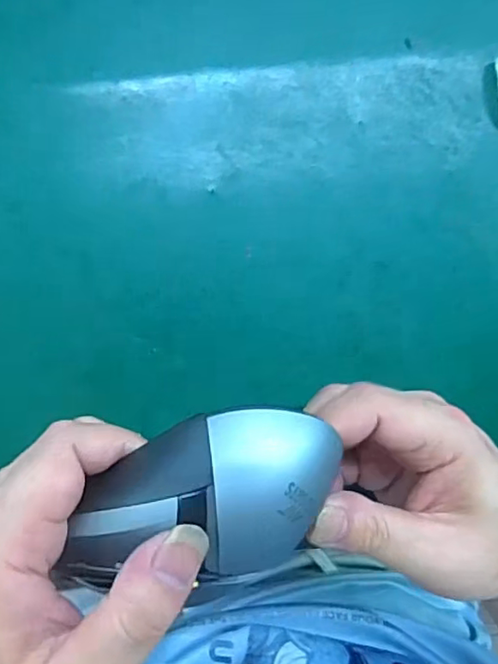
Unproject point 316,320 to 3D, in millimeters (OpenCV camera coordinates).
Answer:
(35, -6, 302)

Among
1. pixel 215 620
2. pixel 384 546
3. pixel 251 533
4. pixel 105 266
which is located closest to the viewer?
pixel 251 533

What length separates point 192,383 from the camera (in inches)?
11.57

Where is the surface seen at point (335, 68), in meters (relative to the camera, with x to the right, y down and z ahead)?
(0.043, -0.133, 0.295)

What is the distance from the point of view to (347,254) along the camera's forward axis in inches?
11.95

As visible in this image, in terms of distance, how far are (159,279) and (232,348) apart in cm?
5.1

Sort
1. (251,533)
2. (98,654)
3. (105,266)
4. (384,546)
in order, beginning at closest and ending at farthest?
(98,654) → (251,533) → (384,546) → (105,266)

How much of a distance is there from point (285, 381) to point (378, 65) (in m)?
0.167

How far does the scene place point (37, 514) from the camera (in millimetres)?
188

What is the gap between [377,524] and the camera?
225 millimetres

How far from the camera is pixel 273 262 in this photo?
29.8 cm

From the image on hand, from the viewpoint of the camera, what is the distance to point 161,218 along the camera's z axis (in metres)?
0.290

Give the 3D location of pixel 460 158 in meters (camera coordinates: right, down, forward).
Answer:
(0.110, -0.090, 0.306)

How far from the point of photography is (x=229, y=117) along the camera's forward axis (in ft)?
0.950

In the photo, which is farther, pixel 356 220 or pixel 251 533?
pixel 356 220

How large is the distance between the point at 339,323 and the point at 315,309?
0.014 metres

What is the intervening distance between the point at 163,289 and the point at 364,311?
10.5cm

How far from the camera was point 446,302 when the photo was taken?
313 mm

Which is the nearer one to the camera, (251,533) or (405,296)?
(251,533)

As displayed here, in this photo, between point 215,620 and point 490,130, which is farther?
point 215,620

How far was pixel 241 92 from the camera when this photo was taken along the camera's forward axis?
0.946 ft

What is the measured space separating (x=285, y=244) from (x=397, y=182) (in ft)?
0.220
